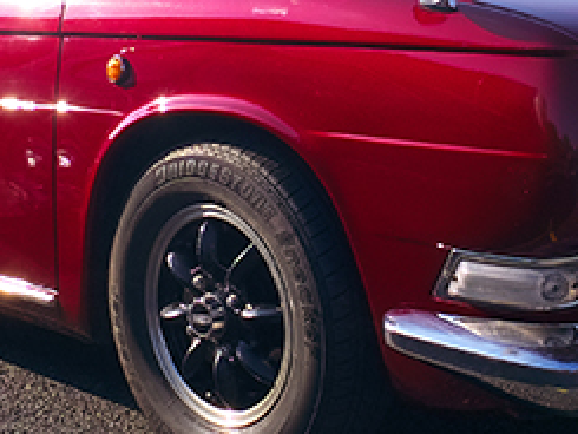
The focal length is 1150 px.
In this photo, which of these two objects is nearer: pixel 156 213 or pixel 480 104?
pixel 480 104

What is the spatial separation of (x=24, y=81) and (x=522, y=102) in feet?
4.35

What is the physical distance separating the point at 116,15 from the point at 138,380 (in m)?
0.83

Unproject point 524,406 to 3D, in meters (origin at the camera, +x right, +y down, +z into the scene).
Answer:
(0.41, 0.33, 2.01)

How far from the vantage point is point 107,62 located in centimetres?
256

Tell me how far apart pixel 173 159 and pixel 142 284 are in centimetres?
33

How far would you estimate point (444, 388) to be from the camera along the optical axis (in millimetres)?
2115

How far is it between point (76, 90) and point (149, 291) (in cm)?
48

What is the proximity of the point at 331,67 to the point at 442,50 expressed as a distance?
24 cm

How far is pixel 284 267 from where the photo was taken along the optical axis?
2.25 meters

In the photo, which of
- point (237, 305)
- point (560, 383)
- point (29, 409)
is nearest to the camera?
point (560, 383)

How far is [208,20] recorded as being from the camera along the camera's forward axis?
2366mm

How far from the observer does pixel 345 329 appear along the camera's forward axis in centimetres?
220

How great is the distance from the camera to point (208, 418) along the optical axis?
2529 mm

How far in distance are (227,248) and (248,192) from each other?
0.24 metres

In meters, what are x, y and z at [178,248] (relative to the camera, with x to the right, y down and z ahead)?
(-0.24, 0.07, 2.54)

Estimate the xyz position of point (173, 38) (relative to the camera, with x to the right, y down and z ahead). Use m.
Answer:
(-0.24, -0.38, 2.42)

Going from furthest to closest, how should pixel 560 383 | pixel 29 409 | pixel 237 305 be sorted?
pixel 29 409 > pixel 237 305 > pixel 560 383

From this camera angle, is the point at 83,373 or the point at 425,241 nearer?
the point at 425,241

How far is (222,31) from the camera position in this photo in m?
2.33

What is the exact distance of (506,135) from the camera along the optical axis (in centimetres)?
194

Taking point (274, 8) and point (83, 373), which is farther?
point (83, 373)

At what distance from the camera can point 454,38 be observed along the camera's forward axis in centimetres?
201
